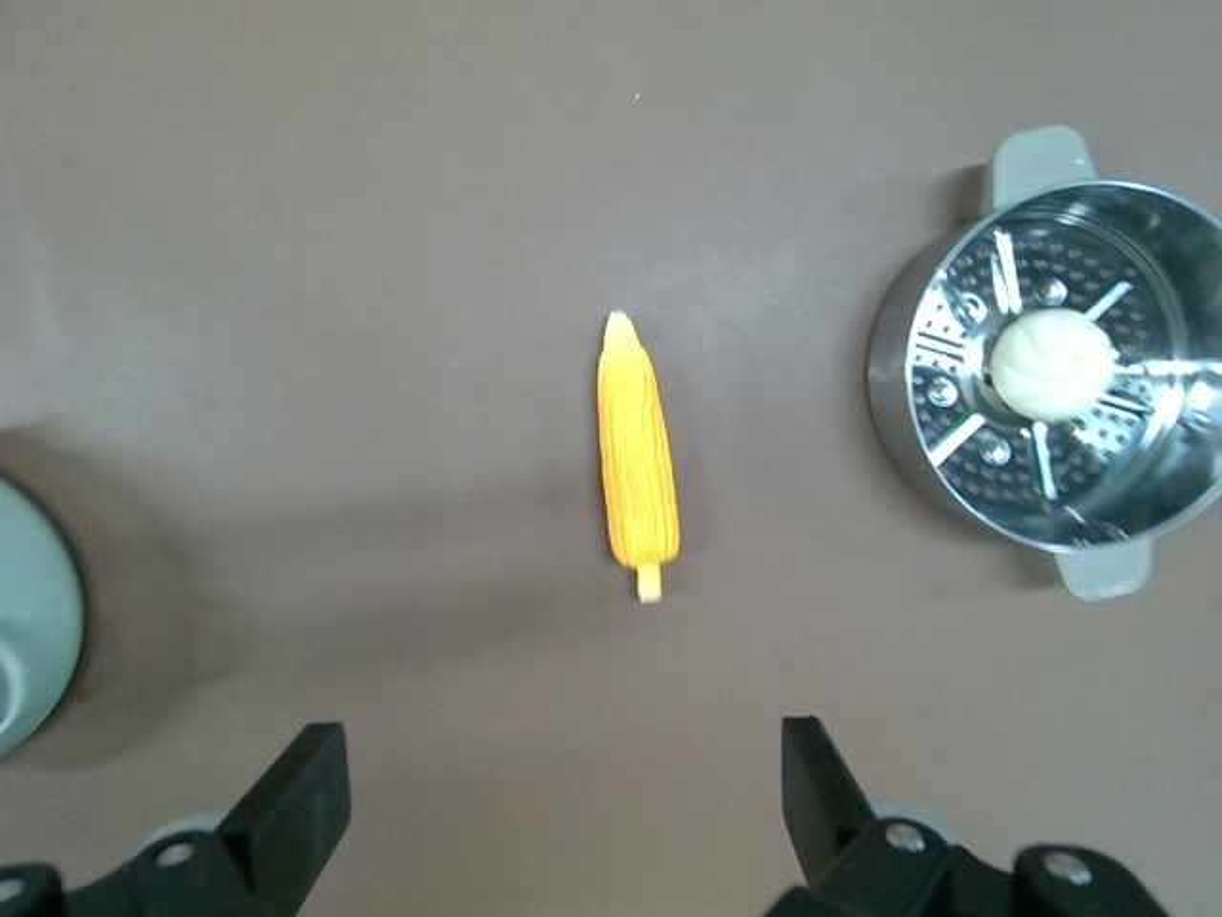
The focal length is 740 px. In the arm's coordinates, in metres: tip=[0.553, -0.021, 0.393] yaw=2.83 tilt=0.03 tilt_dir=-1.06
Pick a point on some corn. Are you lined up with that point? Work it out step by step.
Corn: at (638, 478)
Where the gripper would land: (608, 496)
Error right in the picture: about 0.022 m
Error up in the picture: about 0.014 m
Picture right, in the arm's axes = (cos(yaw), sin(yaw)) = (cos(2.83), sin(2.83)) = (-0.952, 0.307)
Picture up, in the arm's axes = (-sin(yaw), cos(yaw)) = (-0.307, -0.952)
Move = error right * picture right + error up * picture up = 0.022 * (-0.952, 0.307) + 0.014 * (-0.307, -0.952) = (-0.025, -0.007) m
Target = tip + move = (0.553, -0.021) + (-0.025, -0.007) = (0.528, -0.028) m
Length of the move = sqrt((-0.025)^2 + (-0.007)^2) = 0.026 m
Lined up (within 0.02 m)? 0.026 >= 0.02, so no
